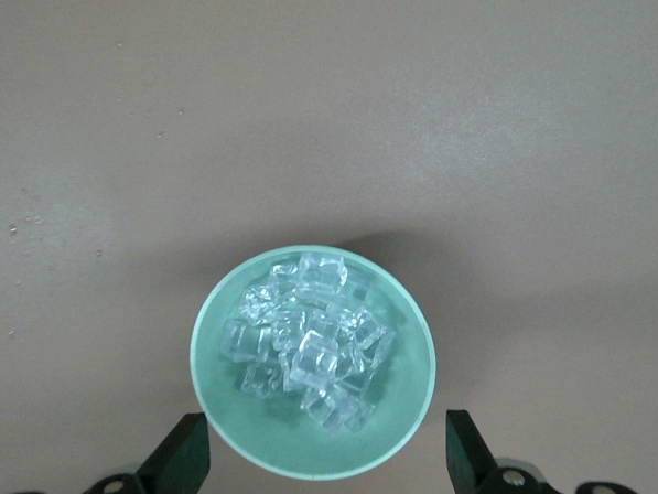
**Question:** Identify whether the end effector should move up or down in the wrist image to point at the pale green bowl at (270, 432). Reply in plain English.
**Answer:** I'd say down.

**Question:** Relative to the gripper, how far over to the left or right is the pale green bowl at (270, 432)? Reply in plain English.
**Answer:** My estimate is 4.0 centimetres left.

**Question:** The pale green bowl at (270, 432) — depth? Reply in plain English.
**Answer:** The camera is 26.0 centimetres from the pale green bowl at (270, 432).

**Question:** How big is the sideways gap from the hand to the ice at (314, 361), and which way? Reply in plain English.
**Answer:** 1.3 centimetres left.

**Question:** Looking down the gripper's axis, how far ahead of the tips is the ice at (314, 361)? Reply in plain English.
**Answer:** The ice at (314, 361) is 9.3 centimetres ahead.

